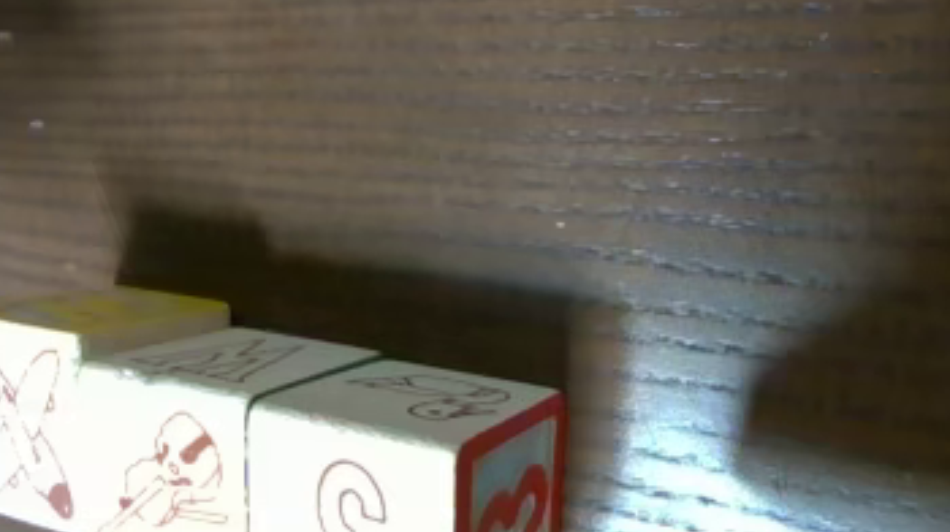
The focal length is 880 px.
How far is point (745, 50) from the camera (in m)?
0.109
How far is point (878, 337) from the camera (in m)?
0.107
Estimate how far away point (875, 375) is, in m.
0.108
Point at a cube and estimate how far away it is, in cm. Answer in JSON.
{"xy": [175, 392], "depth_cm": 11.0}
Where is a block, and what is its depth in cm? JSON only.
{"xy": [405, 451], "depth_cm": 9.9}
